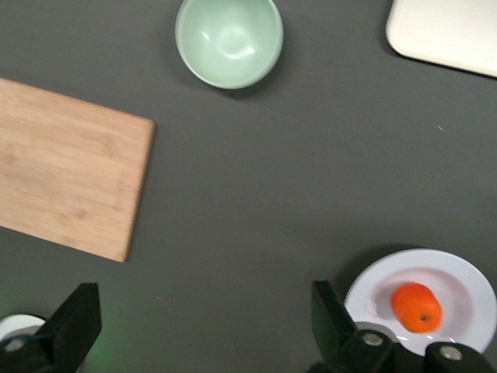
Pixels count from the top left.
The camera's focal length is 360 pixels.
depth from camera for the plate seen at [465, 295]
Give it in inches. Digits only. 21.3
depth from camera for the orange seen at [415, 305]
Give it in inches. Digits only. 20.3
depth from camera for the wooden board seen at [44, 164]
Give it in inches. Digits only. 22.6
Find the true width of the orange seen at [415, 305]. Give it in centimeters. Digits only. 6.2
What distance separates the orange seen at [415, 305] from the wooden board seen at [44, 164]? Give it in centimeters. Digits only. 59.8
